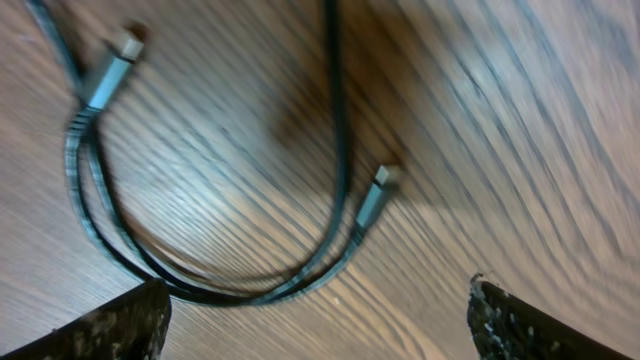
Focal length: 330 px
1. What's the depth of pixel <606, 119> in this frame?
Approximately 0.107 meters.
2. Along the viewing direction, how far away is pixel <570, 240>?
Approximately 0.135 meters.
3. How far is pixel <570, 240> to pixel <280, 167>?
Approximately 0.124 meters.
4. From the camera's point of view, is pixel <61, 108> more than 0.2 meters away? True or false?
False.
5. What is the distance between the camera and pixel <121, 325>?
Approximately 0.072 meters.
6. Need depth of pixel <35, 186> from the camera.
Approximately 0.147 meters.
